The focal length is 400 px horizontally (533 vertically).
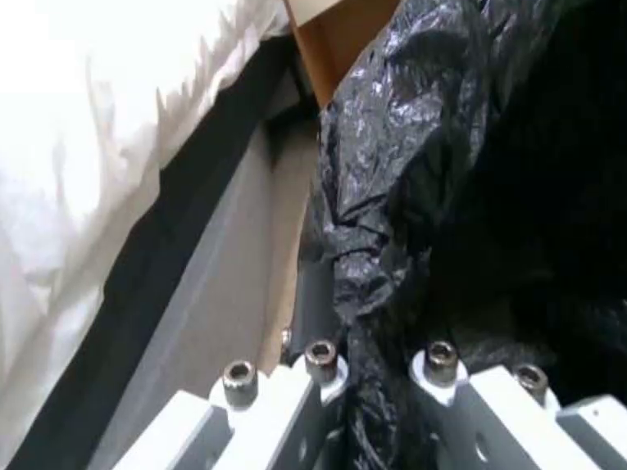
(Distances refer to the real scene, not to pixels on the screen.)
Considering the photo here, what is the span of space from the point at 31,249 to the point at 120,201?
0.115 meters

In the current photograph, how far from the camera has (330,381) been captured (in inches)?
3.82

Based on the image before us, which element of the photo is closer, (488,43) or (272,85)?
(488,43)

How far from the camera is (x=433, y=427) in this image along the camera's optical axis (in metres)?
0.096

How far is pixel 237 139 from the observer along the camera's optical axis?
845 mm

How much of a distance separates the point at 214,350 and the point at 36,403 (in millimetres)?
254

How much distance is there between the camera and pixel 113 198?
44.5cm

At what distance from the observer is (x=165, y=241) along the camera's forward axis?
0.568 metres

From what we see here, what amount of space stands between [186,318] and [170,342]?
38mm

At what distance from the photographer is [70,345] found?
380 millimetres

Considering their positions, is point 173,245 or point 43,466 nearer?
point 43,466

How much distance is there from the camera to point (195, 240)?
64.1 cm

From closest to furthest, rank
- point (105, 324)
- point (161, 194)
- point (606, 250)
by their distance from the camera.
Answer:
1. point (606, 250)
2. point (105, 324)
3. point (161, 194)

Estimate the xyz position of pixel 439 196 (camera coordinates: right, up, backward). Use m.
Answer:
(0.038, 0.008, -0.119)

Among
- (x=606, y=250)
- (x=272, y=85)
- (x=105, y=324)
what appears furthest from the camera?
(x=272, y=85)

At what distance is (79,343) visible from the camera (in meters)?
0.391

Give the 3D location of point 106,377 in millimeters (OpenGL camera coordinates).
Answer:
(-222, -115, -431)

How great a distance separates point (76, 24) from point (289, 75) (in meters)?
0.993

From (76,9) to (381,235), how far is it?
0.490 metres

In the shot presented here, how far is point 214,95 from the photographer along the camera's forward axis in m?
0.702

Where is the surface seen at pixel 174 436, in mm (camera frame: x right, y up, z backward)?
(-27, -30, -79)

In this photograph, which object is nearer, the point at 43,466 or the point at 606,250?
the point at 606,250
